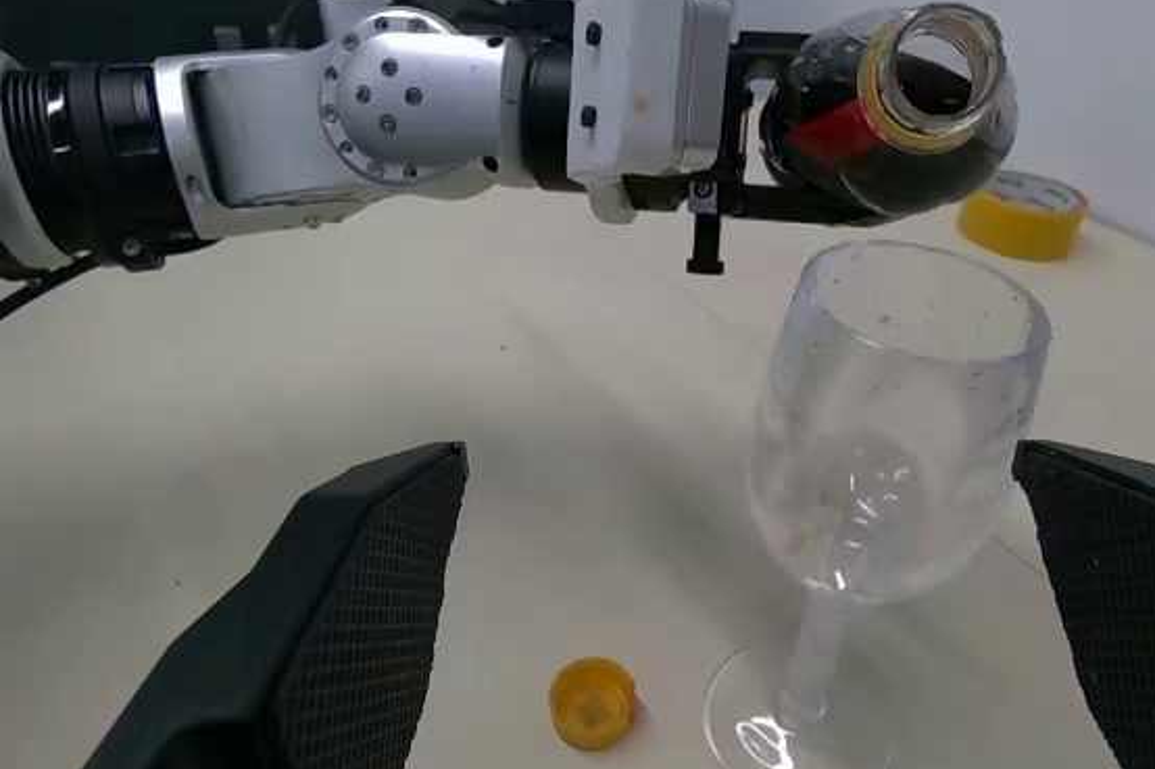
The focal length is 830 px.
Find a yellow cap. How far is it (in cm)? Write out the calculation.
Pixel: (591, 690)
Opposite edges: (592, 657), (592, 749)
Apparent span = 749 - 657 = 92 px
Actual span ~ 3.1 cm
Distance = focal length * actual span / apparent span = 830 * 3.1 / 92 = 28.0 cm
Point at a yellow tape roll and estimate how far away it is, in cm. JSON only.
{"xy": [1026, 217], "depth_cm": 59.9}
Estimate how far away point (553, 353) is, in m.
0.489
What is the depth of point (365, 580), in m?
0.072
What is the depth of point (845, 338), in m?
0.202
